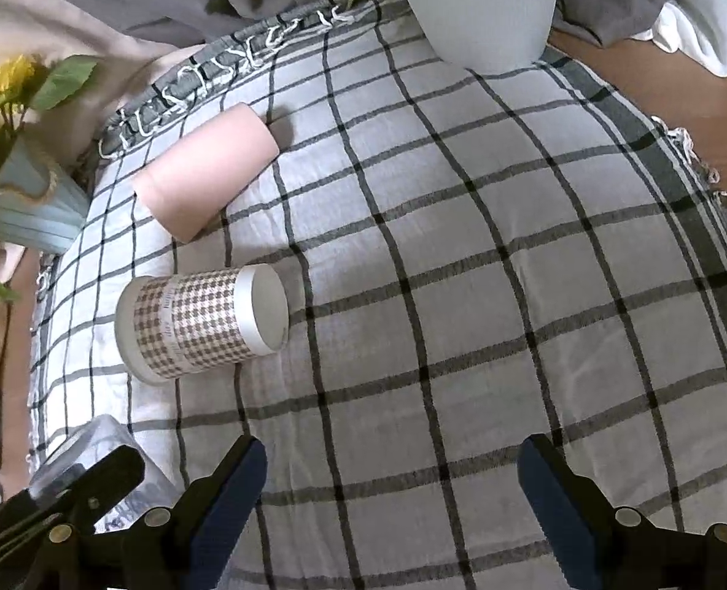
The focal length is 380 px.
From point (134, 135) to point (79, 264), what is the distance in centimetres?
18.9

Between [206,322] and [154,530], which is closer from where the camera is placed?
[154,530]

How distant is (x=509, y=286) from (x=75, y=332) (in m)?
0.413

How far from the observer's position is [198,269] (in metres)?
0.281

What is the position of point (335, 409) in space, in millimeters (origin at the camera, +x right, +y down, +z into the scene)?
(-16, 63, 201)

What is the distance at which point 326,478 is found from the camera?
18.8 centimetres

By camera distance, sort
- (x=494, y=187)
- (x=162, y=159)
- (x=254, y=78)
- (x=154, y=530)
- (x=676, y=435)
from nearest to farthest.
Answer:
(x=154, y=530), (x=676, y=435), (x=494, y=187), (x=162, y=159), (x=254, y=78)

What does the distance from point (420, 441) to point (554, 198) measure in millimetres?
164

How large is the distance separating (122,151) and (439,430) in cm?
54.1

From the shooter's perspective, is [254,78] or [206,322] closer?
[206,322]

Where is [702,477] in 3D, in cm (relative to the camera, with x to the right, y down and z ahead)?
(17.7, 9.0, 12.0)

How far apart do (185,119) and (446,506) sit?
48.3 centimetres

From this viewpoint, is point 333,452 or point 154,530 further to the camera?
point 333,452

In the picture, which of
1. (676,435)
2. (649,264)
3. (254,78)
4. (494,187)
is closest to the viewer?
(676,435)

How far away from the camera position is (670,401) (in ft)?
0.469

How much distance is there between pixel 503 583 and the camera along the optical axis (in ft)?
0.449

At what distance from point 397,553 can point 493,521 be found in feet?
0.173

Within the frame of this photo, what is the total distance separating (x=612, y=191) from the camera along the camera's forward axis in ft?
0.645

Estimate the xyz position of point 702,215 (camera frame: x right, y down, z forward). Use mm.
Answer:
(216, -61, 168)

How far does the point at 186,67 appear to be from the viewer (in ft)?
1.226

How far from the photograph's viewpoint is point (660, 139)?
187 millimetres

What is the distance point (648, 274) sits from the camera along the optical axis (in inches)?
6.74

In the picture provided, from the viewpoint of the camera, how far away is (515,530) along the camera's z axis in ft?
0.481
